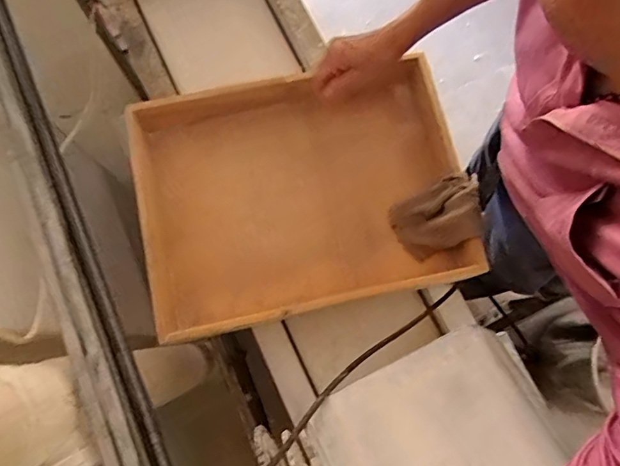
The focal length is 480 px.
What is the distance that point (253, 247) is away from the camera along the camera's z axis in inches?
33.23

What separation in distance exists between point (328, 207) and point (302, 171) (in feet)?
0.26

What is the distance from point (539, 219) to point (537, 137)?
0.06 meters

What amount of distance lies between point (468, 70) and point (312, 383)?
4.291ft

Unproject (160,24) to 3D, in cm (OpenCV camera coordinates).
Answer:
(-29.8, -41.6, 95.2)

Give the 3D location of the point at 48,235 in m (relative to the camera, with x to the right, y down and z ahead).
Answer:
(-0.314, 0.003, 0.573)

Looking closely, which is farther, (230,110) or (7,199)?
(230,110)

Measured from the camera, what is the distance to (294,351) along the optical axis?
0.82 meters

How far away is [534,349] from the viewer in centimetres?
100.3

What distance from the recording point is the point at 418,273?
0.84 meters

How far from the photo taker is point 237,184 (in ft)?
2.78

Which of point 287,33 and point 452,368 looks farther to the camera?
point 287,33

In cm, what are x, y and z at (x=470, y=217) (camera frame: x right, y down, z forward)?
(25.4, -2.5, 75.9)

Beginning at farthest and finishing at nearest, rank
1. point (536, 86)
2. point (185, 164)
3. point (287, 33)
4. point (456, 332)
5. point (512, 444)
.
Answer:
1. point (287, 33)
2. point (185, 164)
3. point (456, 332)
4. point (512, 444)
5. point (536, 86)

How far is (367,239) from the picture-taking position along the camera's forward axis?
86.4 centimetres

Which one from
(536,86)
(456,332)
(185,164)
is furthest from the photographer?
(185,164)

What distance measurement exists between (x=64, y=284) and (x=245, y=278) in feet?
1.06

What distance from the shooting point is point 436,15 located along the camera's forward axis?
24.86 inches

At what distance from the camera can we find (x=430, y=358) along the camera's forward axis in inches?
24.77

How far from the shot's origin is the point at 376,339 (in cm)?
84.8

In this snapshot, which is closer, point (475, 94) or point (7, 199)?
point (7, 199)

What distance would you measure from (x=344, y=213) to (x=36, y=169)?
0.49 m

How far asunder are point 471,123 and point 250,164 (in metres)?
1.10
